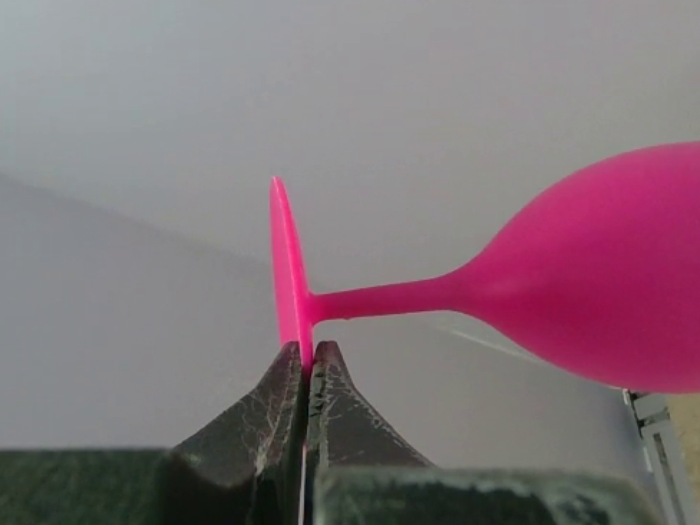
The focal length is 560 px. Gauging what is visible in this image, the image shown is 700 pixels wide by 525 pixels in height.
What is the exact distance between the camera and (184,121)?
1.220 ft

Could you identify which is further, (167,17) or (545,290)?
(167,17)

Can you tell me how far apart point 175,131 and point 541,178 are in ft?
0.849

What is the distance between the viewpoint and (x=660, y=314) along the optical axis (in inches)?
5.34

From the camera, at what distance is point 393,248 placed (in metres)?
0.468

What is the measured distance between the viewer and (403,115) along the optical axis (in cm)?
36.4

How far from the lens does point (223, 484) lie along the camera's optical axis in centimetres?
4.0

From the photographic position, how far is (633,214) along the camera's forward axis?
13.9cm

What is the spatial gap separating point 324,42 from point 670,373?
10.22 inches

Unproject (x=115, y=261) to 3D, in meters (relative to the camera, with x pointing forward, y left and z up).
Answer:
(0.424, 0.179, 0.001)

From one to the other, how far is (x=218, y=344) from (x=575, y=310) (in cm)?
33.2

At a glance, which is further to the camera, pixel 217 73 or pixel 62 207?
pixel 62 207

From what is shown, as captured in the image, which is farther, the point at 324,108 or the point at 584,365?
the point at 324,108

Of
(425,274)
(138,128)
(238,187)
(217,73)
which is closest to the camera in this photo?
(217,73)

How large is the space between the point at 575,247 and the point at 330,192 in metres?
0.293

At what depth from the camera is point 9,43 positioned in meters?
0.330

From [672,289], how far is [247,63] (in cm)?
27.8

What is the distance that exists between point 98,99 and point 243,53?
0.348ft

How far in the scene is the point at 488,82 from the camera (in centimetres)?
34.2

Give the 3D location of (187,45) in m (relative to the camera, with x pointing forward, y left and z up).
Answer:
(0.329, 0.097, 0.129)

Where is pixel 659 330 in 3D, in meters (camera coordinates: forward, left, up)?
(0.137, -0.076, -0.017)

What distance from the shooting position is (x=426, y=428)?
48.3 cm

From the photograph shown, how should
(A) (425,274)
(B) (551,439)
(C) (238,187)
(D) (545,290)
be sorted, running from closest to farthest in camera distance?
1. (D) (545,290)
2. (C) (238,187)
3. (A) (425,274)
4. (B) (551,439)
